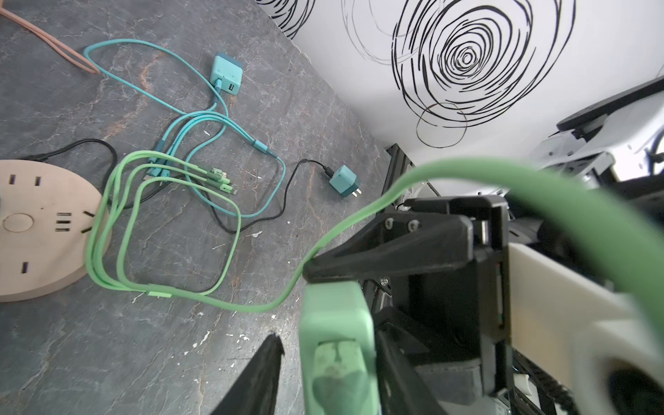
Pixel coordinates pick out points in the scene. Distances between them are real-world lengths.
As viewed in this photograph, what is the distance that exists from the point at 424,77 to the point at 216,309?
23.57 inches

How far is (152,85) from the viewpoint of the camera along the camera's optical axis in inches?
11.94

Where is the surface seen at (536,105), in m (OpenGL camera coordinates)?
(0.455, 0.216, -0.509)

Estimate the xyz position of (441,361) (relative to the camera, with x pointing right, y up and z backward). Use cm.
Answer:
(5.5, -6.8, -11.3)

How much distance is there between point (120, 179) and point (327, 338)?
0.259 metres

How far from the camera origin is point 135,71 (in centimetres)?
29.5

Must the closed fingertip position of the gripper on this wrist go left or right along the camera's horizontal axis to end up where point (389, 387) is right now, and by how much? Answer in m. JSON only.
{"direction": "right", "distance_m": 0.020}

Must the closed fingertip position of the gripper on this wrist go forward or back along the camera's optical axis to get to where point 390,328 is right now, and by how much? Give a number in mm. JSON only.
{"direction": "forward", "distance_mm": 52}

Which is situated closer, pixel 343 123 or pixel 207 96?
pixel 207 96

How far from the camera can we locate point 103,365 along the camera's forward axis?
196 mm

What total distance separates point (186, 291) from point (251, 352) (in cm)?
9.7

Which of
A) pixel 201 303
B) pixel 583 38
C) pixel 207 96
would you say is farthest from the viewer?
pixel 583 38

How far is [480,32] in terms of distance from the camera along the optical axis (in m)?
0.461

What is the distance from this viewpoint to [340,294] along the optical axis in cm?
9.4

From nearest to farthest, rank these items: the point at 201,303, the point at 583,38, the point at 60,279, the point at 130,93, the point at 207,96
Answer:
the point at 60,279 → the point at 201,303 → the point at 130,93 → the point at 207,96 → the point at 583,38

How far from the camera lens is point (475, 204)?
12.4 centimetres

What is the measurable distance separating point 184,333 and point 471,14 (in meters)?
0.668

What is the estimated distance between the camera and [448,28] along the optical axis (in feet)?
1.553

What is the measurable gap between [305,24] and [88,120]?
1.601 ft

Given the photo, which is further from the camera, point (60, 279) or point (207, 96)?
point (207, 96)

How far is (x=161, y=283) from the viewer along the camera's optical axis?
9.38 inches

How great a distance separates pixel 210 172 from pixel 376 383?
0.944 ft

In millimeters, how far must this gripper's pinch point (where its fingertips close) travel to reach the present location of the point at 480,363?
78

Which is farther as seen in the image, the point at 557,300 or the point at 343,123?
the point at 343,123

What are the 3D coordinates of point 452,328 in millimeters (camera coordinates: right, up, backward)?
(68, -60, -128)

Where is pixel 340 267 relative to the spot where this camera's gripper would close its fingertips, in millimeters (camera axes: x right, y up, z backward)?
(6, 27, -12)

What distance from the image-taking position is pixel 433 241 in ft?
0.349
